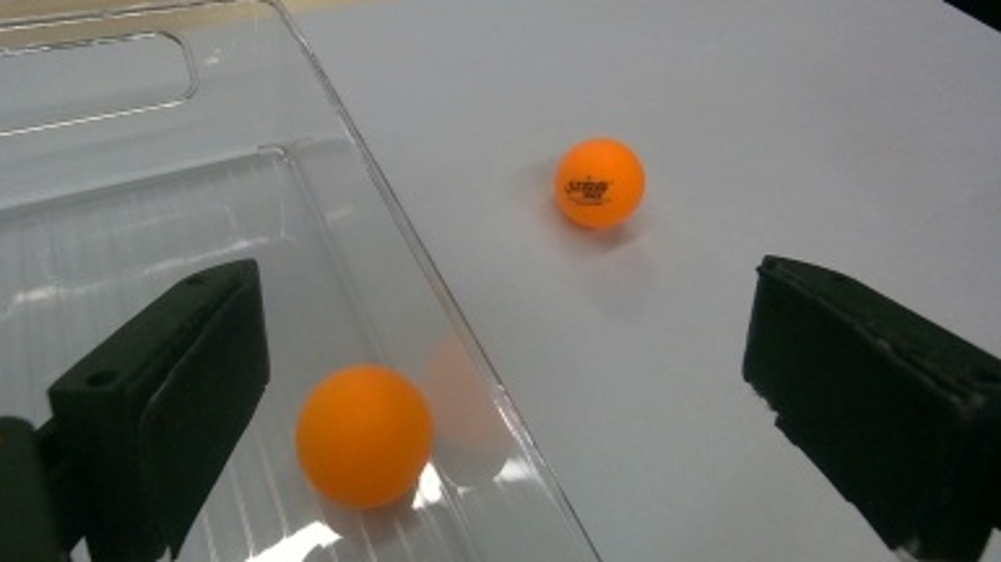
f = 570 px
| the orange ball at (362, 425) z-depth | 16cm |
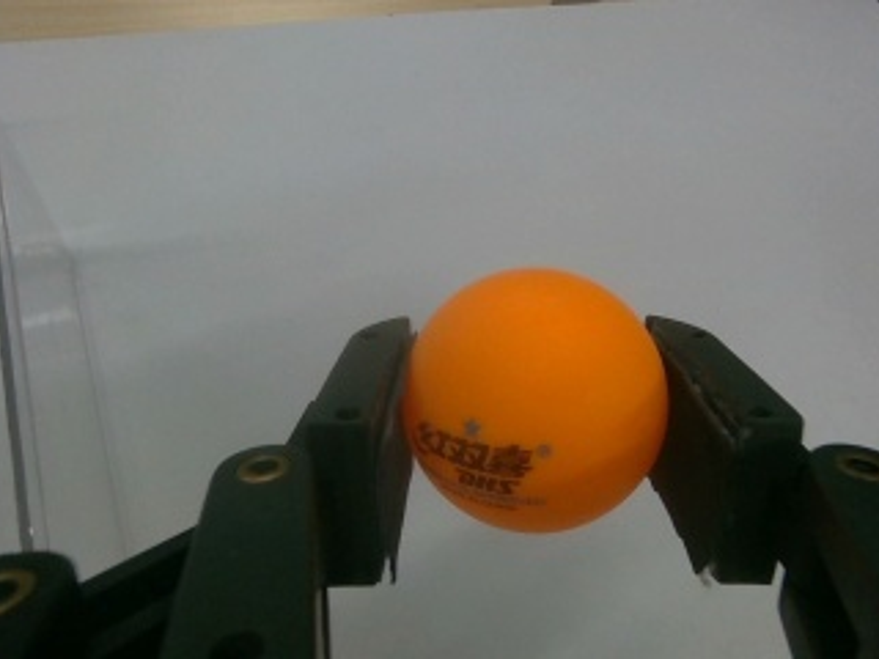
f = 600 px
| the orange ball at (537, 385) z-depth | 7cm |
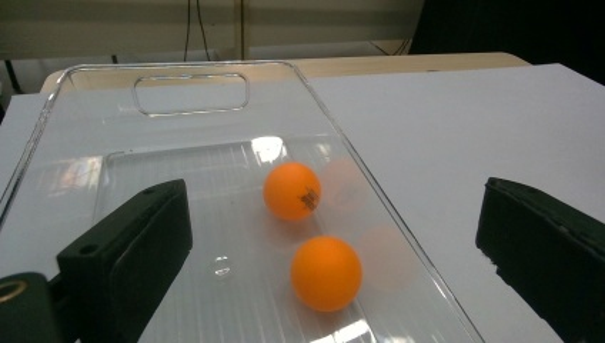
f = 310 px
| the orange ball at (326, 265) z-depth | 16cm |
